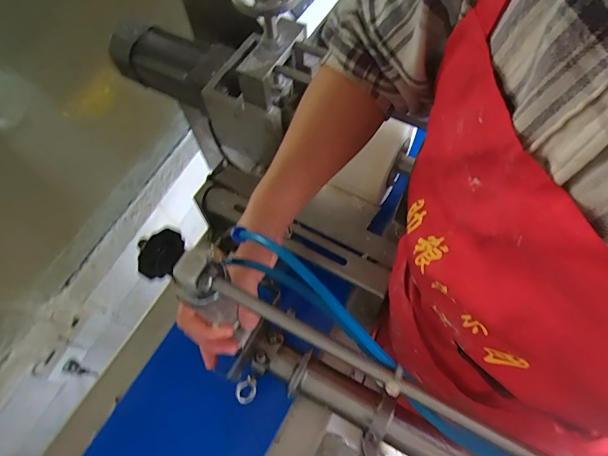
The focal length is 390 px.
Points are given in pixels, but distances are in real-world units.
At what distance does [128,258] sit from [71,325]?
213 mm

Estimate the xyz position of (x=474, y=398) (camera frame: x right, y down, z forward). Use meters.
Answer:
(0.160, 0.160, 0.370)

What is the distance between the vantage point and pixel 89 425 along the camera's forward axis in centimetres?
50.8

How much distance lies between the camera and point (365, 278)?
480 millimetres

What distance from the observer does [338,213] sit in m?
0.547

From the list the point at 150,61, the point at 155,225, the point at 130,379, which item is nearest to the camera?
the point at 130,379

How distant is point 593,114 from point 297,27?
0.439 meters

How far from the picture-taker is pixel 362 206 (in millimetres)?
573

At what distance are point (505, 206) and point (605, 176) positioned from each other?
52 millimetres

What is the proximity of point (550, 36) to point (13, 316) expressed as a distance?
3.526ft

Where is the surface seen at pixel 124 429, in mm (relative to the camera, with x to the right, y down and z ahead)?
(-237, 267, 520)

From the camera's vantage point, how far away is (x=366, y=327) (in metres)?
0.560

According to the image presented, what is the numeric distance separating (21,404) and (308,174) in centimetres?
105.9

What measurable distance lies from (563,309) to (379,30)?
0.778ft

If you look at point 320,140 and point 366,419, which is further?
point 366,419

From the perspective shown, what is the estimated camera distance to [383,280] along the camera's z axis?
480 mm

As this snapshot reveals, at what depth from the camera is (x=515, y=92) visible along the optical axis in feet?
0.709

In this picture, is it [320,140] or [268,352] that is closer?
[320,140]

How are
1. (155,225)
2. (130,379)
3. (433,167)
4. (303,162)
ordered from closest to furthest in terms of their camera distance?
(433,167) → (303,162) → (130,379) → (155,225)

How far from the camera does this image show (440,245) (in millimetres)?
309

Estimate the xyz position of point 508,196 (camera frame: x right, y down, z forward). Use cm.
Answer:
(11.5, -1.8, 22.0)

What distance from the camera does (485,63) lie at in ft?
0.754

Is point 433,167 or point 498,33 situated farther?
point 433,167
